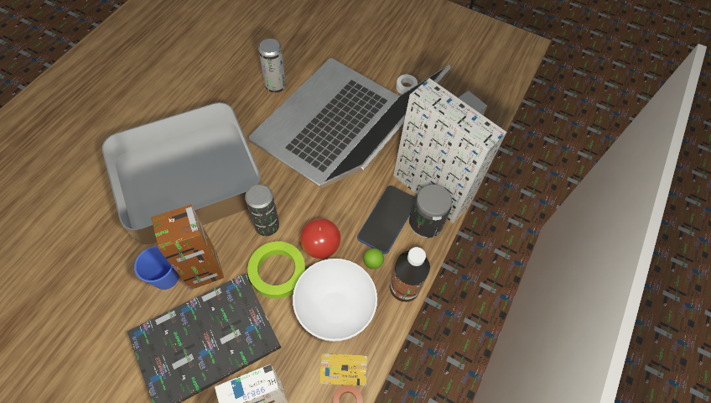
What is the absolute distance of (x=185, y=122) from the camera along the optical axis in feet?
3.70

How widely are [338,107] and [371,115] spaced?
0.08 meters

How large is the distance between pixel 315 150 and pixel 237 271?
1.080ft

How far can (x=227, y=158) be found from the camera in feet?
3.70

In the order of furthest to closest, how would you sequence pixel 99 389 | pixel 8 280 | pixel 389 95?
1. pixel 389 95
2. pixel 8 280
3. pixel 99 389

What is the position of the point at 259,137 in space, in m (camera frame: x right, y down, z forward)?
(-0.225, -0.150, 1.148)

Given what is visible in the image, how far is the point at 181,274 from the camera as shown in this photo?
90.6 centimetres

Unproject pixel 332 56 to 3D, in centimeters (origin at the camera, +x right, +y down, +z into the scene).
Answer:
(-6.1, -38.3, 129.7)

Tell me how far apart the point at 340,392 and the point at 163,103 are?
0.80 m

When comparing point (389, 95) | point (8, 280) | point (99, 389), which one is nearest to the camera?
point (99, 389)

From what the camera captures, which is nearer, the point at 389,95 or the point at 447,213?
the point at 447,213

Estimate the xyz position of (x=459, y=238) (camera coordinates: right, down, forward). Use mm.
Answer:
(430, 151, 2035)

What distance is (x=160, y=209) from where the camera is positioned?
1.06m

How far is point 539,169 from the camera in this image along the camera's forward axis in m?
2.22

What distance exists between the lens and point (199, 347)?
907 millimetres

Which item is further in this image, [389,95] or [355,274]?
[389,95]

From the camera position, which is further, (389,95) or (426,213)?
(389,95)

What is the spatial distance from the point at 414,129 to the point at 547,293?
783 mm

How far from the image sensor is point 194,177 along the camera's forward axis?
109.9 centimetres

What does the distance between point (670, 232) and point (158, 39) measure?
6.885ft

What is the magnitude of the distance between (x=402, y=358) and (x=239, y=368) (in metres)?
1.01

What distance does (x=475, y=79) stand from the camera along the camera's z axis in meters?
1.28

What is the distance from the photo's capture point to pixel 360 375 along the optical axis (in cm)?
91.1
